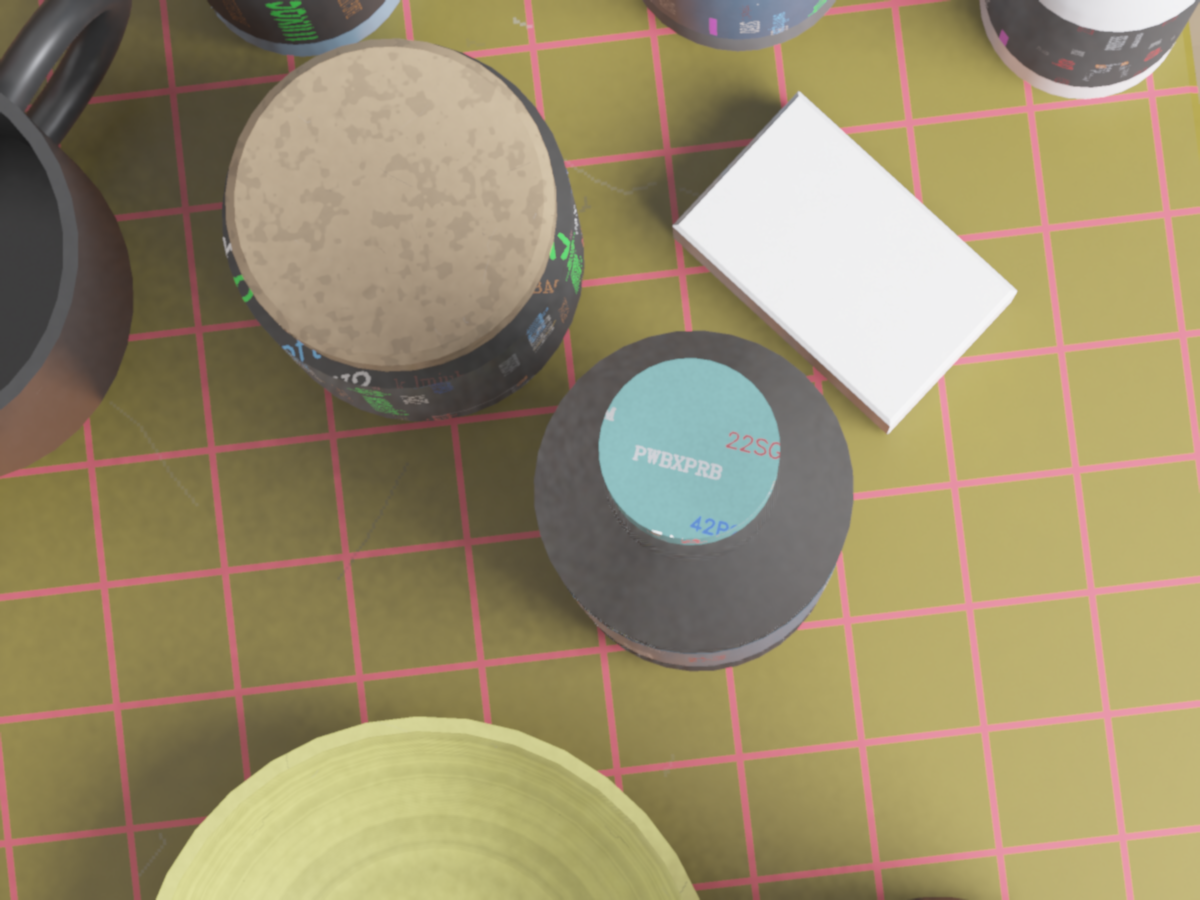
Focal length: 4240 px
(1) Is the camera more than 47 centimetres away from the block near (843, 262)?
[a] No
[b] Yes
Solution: b
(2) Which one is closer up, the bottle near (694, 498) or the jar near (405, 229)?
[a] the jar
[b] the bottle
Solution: b
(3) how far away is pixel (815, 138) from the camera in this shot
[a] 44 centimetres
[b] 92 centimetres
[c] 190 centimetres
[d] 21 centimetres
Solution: b
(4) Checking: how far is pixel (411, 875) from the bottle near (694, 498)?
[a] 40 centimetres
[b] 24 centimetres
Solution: b
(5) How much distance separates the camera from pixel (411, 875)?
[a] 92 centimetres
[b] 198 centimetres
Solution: a
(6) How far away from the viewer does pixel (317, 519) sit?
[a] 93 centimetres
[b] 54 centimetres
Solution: a
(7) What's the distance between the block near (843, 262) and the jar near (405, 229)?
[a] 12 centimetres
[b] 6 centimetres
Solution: a
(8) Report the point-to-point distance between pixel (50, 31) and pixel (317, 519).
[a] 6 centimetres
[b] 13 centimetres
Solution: b
